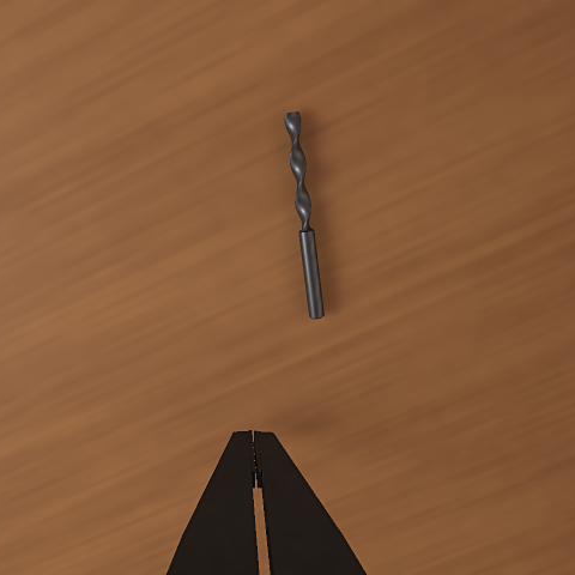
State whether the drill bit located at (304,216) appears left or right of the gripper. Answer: right
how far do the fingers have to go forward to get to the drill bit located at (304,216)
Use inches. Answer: 0.2 inches
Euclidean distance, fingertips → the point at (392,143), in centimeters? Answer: 11.0 centimeters
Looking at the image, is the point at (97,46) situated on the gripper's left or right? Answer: left
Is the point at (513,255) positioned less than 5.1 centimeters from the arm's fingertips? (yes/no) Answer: no
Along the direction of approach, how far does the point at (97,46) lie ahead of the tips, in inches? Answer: 0.5 inches
